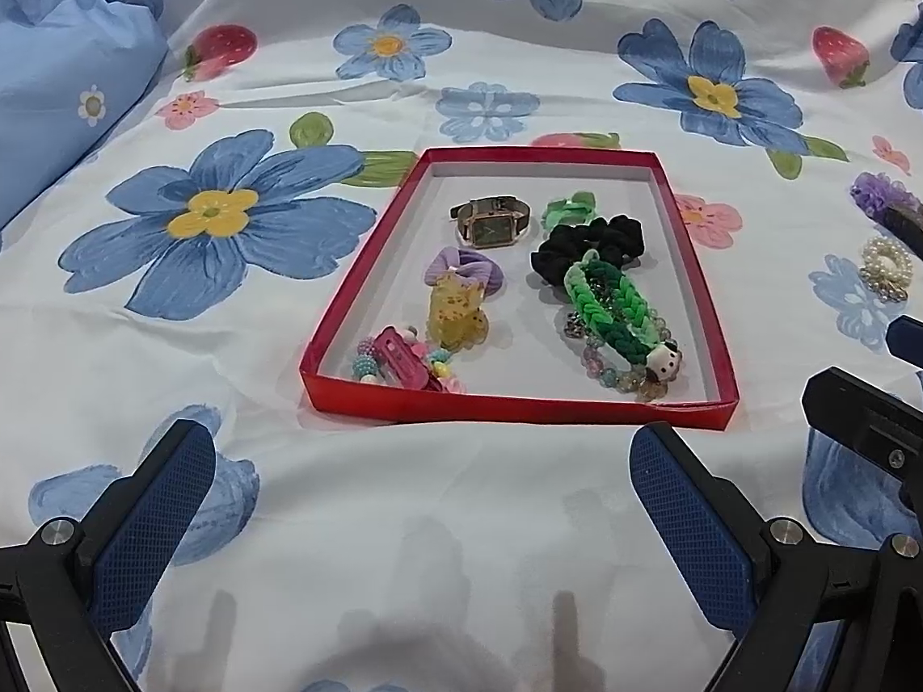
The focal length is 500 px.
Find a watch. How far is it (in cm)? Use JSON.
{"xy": [487, 220], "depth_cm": 35.5}
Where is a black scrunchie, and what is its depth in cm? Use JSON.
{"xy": [617, 238], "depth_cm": 30.8}
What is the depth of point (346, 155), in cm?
46.8
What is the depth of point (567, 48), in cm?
57.7
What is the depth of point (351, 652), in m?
0.120
